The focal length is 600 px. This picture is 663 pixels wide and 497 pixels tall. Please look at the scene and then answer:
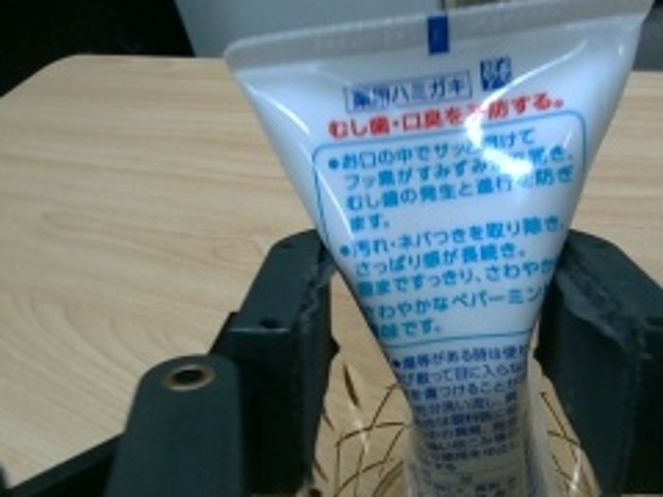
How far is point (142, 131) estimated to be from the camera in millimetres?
404

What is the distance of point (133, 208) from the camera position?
342 mm

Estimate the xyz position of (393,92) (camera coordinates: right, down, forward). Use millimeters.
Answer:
(8, -20, 76)

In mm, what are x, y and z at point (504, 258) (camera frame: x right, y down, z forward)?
(24, 1, 82)

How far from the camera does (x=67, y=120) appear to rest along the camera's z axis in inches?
17.29

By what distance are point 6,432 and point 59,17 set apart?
1.325 metres

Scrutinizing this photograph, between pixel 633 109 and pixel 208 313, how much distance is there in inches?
9.40

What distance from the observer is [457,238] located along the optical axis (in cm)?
8.2

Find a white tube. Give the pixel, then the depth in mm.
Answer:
(454, 266), 83 mm

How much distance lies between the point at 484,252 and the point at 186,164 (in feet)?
0.999

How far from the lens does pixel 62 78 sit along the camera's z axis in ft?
1.632

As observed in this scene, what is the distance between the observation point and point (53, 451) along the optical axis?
23.8 centimetres

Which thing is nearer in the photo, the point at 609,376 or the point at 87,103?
the point at 609,376

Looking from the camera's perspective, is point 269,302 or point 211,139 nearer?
point 269,302

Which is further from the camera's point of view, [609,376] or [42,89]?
[42,89]

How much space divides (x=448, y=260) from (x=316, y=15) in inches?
58.25

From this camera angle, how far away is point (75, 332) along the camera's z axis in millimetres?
282

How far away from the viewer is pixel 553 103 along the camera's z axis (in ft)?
0.243
